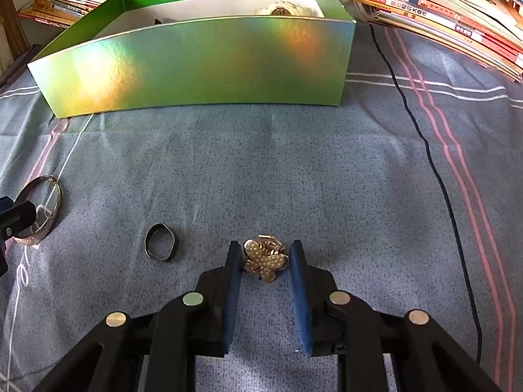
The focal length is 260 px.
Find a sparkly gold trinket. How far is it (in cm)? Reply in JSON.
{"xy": [265, 258], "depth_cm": 11.9}
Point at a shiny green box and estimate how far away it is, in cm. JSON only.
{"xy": [251, 58], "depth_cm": 16.2}
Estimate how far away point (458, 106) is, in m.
0.204
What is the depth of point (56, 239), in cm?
13.0
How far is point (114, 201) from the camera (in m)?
0.148
